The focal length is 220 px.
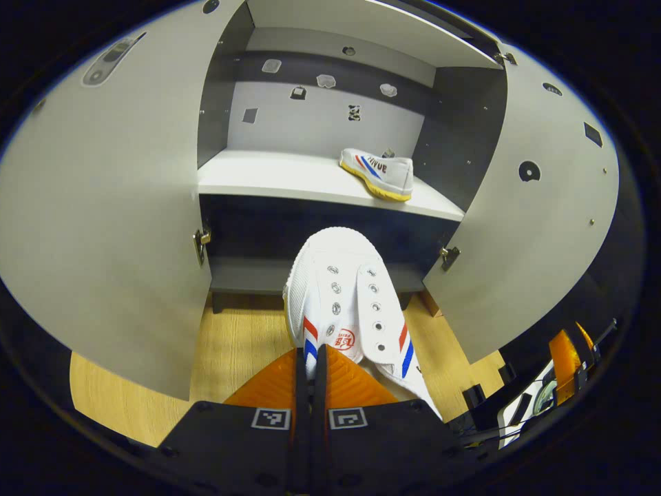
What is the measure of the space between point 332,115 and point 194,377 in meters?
0.556

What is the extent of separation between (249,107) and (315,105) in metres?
0.129

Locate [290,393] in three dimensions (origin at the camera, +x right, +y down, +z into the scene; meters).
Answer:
(-0.016, 0.074, 0.078)

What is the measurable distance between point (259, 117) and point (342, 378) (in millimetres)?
460

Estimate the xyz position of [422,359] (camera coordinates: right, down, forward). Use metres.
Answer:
(0.159, 0.209, 0.303)

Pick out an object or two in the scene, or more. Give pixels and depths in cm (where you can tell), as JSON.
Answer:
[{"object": "shelf", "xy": [361, 193]}, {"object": "wooden floor", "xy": [227, 344], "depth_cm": 25.8}, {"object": "grey shoe cabinet", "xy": [310, 182]}]

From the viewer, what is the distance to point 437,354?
1.032 feet

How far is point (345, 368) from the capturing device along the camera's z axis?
10.5cm

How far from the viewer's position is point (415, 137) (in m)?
0.428

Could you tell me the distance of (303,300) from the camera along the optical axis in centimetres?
14.9

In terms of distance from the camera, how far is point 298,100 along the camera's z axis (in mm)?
332

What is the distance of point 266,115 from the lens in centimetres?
34.0

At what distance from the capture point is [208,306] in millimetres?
301

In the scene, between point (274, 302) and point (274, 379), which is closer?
point (274, 379)

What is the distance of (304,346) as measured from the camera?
0.128 metres

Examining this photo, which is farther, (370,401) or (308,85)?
(308,85)

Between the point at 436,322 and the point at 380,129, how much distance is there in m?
0.466
